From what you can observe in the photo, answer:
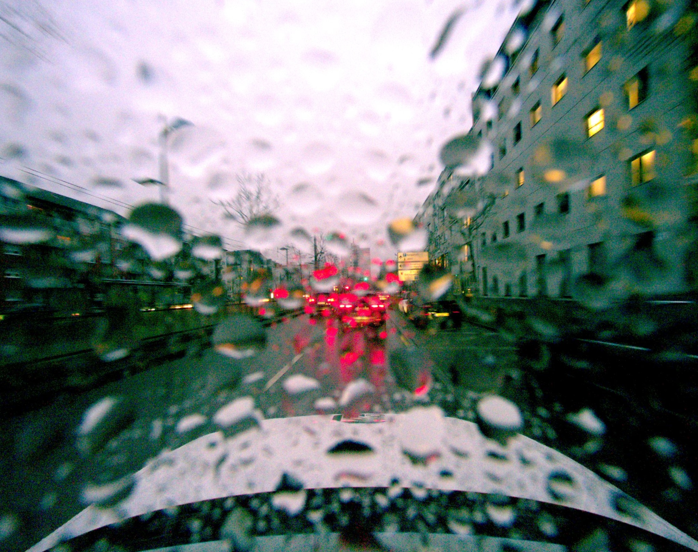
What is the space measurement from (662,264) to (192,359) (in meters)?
17.6

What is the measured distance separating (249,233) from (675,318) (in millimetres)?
16570

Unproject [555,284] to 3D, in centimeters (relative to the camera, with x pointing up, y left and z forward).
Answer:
(-55, -1336, 2053)

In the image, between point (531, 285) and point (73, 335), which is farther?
point (531, 285)

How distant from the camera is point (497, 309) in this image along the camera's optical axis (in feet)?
52.8

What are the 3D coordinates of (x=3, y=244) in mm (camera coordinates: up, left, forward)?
(3431, 38991, 37015)

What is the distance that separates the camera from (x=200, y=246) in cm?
3161

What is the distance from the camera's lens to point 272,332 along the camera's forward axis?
12.5 metres

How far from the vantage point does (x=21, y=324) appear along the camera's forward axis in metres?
5.24

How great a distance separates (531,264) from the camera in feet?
77.3

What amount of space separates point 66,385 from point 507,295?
29241mm

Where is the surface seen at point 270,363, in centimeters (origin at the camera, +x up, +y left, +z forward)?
(-193, 177, 712)

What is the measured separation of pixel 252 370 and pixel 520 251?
24.7 meters

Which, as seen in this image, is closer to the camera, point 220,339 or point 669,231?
point 220,339

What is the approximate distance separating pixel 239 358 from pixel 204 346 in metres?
2.31

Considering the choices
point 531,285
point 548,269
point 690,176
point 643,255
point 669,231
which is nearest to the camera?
point 690,176

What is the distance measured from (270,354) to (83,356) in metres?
3.75

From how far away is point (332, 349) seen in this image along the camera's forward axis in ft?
36.5

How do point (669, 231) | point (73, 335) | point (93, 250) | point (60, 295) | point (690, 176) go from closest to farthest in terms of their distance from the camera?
1. point (690, 176)
2. point (73, 335)
3. point (669, 231)
4. point (60, 295)
5. point (93, 250)

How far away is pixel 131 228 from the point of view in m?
57.2

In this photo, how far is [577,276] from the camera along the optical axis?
18.3 meters

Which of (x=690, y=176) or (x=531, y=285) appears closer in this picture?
(x=690, y=176)

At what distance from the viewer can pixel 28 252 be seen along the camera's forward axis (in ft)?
130
